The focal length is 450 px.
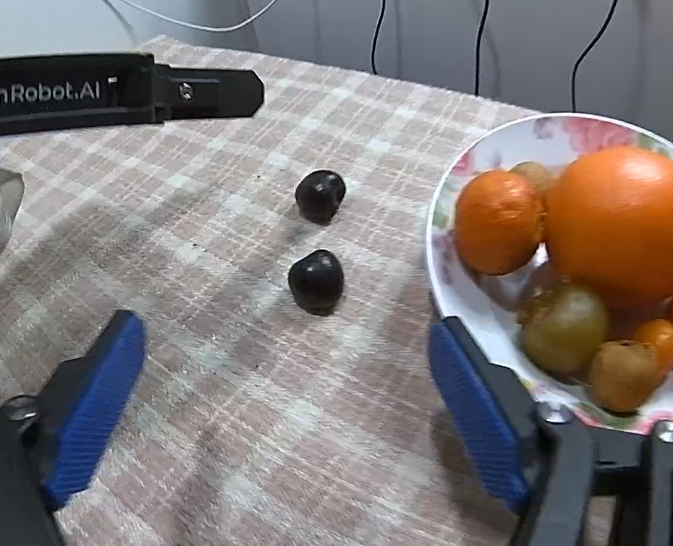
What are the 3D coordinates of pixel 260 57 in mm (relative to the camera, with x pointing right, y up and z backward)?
(-62, 180, -339)

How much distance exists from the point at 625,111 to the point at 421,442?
1.382 feet

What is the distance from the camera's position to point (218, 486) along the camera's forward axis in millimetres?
148

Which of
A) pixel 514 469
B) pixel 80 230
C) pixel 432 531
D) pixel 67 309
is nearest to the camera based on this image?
pixel 514 469

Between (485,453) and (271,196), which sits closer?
(485,453)

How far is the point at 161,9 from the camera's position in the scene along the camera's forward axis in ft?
1.342

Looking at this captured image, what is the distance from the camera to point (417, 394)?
168 millimetres

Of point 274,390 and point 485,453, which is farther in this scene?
point 274,390

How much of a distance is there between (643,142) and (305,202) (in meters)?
0.189

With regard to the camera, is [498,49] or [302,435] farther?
[498,49]

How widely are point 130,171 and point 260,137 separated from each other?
9.0 cm

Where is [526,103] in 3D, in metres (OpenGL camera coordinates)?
(0.218, 0.180, -0.441)

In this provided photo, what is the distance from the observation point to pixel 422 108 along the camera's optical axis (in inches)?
10.77

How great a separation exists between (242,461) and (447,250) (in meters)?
0.111

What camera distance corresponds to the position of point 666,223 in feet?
0.410

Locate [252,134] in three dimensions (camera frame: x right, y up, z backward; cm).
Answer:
(-5.3, 8.8, -27.1)

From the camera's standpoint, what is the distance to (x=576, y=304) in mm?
139

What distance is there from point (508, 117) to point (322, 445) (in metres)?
0.225

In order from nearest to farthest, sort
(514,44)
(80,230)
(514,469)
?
(514,469), (80,230), (514,44)

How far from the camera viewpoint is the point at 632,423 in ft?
0.406

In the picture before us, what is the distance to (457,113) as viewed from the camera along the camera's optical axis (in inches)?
10.53

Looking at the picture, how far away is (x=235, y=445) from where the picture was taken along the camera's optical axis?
15.8 centimetres

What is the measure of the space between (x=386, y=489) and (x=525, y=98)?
0.438 m
